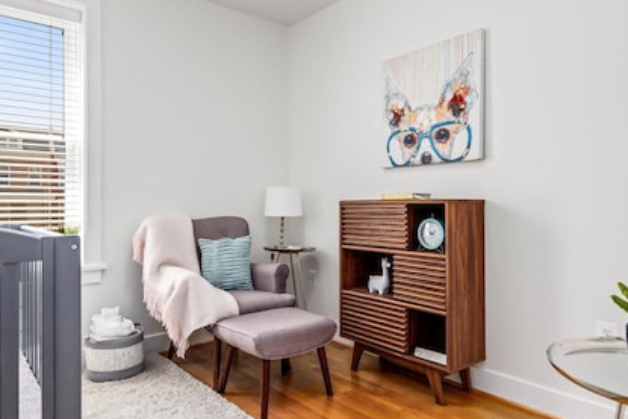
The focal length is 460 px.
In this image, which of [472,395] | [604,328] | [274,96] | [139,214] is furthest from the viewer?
[274,96]

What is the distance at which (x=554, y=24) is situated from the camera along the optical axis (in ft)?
7.17

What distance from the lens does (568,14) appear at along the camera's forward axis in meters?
2.14

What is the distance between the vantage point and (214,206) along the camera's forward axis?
340 cm

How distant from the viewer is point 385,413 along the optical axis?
7.32 ft

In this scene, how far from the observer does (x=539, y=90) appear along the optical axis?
225cm

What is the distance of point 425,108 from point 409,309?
1.17 m

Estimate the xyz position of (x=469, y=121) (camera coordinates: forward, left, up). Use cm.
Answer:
(251, -84, 48)

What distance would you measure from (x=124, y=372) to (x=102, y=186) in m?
1.14

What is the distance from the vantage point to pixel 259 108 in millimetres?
3662

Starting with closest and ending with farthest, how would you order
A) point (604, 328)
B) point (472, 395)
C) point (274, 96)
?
point (604, 328) → point (472, 395) → point (274, 96)

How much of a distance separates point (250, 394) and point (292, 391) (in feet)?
0.75

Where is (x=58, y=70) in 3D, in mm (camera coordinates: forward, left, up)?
(2816, 1574, 856)

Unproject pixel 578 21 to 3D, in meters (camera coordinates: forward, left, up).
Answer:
(2.10, -1.20, 0.85)

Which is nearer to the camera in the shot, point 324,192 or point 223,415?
point 223,415

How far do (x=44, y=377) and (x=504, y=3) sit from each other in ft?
8.27

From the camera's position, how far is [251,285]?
3071 mm

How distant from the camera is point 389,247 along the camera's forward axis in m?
2.60

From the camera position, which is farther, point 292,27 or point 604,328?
point 292,27

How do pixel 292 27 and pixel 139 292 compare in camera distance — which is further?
pixel 292 27

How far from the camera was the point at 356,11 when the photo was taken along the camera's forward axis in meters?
3.22

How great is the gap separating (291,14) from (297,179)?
129cm

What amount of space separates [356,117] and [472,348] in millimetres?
1666
